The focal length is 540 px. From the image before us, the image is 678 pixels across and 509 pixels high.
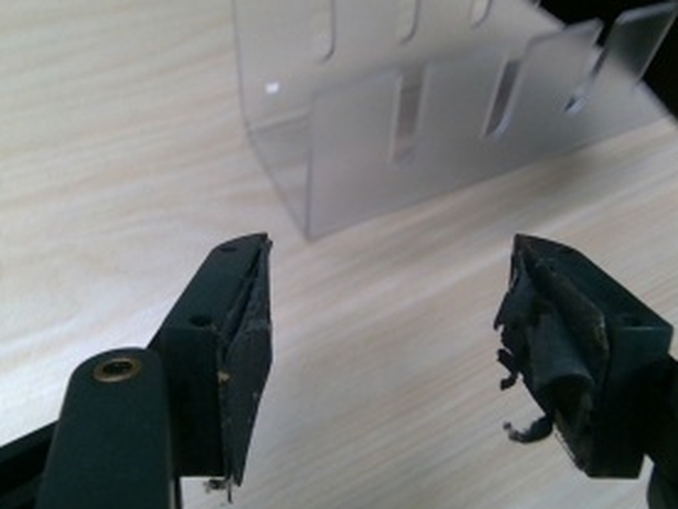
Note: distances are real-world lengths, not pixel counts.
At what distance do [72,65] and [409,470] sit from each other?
233 millimetres

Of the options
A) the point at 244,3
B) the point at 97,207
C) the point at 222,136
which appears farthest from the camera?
the point at 222,136

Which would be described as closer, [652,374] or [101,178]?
[652,374]

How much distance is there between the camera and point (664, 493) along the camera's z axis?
6.9cm

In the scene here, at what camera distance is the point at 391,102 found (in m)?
0.160

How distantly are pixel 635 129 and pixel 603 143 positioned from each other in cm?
2.3

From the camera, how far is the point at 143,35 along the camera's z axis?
0.882 ft

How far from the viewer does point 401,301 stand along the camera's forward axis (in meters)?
0.192

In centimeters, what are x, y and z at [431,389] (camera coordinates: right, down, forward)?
(3.0, 4.4, 17.3)

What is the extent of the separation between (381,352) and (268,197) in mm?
78

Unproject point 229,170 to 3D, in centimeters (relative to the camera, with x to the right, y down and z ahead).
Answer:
(-4.5, -3.5, 22.1)

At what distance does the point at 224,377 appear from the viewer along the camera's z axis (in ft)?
0.245

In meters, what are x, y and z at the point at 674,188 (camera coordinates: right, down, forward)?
(0.149, -0.030, 0.234)

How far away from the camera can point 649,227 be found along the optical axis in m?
0.219

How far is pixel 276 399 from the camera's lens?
0.168 m

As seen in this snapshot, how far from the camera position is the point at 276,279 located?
0.193 metres

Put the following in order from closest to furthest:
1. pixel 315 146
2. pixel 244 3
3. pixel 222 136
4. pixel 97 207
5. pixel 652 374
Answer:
pixel 652 374
pixel 315 146
pixel 244 3
pixel 97 207
pixel 222 136

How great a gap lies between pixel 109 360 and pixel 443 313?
137 mm

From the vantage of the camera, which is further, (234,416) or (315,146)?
(315,146)

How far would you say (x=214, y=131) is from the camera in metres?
0.234

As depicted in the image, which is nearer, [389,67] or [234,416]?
[234,416]

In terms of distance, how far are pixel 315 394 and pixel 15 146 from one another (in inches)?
6.43
